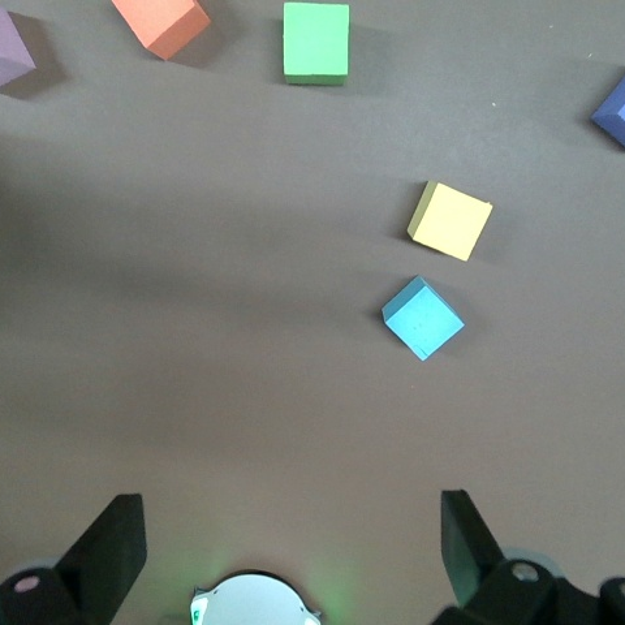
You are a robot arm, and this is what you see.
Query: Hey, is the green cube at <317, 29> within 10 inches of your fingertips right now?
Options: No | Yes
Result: No
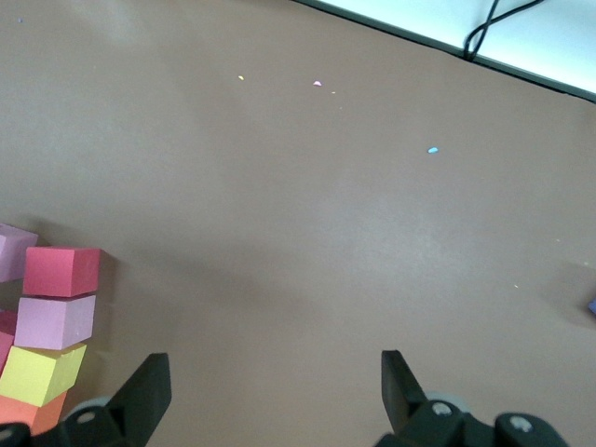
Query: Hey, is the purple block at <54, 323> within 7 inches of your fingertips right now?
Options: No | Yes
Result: No
